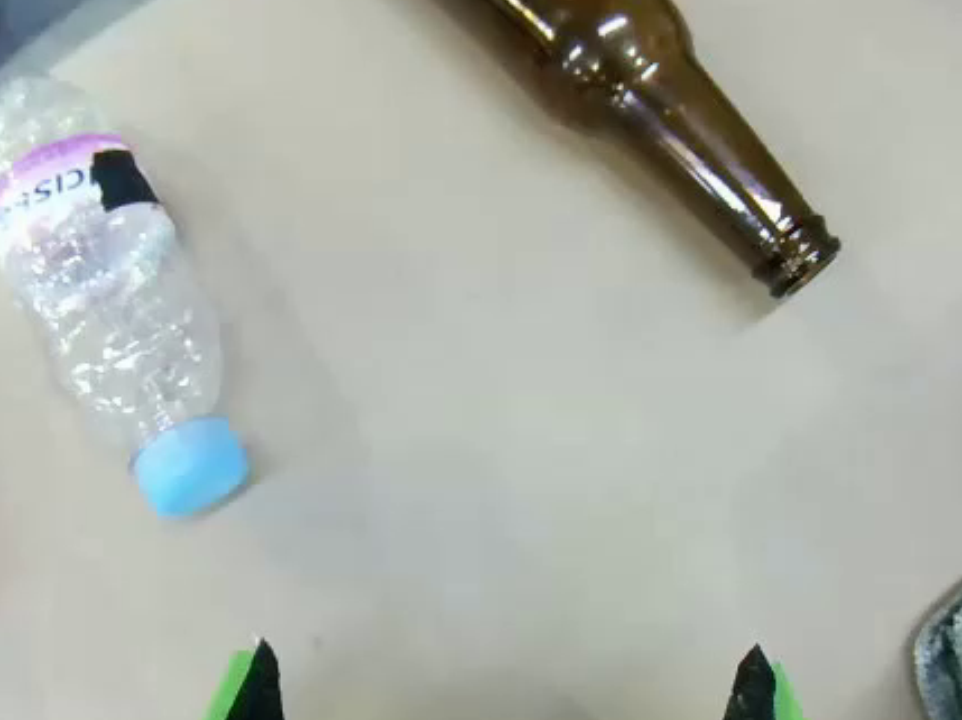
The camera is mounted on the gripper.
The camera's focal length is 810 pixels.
Assess: is the blue cap @ (191, 465) too wide for a finger spread of 20 mm? Answer in JSON.
Answer: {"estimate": true}
The camera is staying still. Which way should the blue cap @ (191, 465) move so it's centred from side to side in the photo? Answer in JSON.
Answer: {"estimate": "right"}
